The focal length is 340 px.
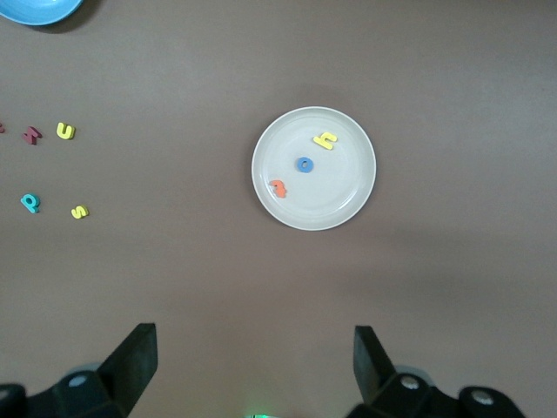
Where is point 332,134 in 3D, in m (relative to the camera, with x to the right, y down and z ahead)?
(0.084, -0.122, 0.541)

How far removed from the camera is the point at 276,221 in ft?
1.92

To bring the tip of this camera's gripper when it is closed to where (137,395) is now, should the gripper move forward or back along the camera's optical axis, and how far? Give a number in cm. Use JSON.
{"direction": "back", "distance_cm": 3.6}

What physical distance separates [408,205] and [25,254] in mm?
696

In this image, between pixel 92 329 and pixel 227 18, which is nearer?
pixel 227 18

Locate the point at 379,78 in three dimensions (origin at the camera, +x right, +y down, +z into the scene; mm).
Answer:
(155, -208, 529)

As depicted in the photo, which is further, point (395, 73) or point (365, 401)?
point (395, 73)

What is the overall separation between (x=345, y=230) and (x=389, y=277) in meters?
0.12

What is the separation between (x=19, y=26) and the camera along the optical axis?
537 millimetres

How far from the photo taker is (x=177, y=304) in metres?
0.62

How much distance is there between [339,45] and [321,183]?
0.710 ft

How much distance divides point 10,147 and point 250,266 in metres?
0.46

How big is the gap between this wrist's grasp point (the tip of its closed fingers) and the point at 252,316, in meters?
0.48

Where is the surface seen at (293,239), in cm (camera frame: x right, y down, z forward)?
(2.3, 5.0, 58.8)

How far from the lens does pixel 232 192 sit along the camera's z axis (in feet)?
1.89

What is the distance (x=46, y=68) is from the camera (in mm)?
548

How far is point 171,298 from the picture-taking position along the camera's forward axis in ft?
2.05

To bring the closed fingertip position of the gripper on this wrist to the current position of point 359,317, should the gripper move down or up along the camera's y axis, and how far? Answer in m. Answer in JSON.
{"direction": "down", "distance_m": 0.135}

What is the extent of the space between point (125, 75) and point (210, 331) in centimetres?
47.2

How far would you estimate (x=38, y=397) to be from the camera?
0.350 ft

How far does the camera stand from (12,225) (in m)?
0.61

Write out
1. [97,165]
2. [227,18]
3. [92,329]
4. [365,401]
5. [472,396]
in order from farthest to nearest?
[92,329] > [97,165] > [227,18] > [365,401] > [472,396]

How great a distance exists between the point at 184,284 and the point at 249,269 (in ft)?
0.41

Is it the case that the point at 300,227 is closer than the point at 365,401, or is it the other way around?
the point at 365,401

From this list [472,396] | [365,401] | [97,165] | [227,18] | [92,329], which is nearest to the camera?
[472,396]

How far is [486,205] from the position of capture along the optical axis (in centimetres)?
56.1

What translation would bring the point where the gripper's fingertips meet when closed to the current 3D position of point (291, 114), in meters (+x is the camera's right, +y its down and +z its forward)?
(0.029, -0.210, 0.363)
